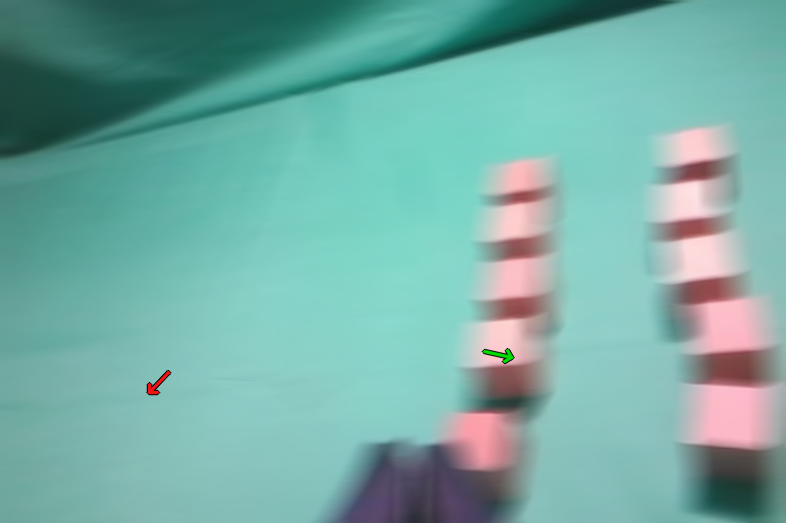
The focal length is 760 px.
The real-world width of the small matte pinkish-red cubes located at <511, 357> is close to 4 cm.
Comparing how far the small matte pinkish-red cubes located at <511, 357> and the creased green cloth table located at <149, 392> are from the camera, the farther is the creased green cloth table.
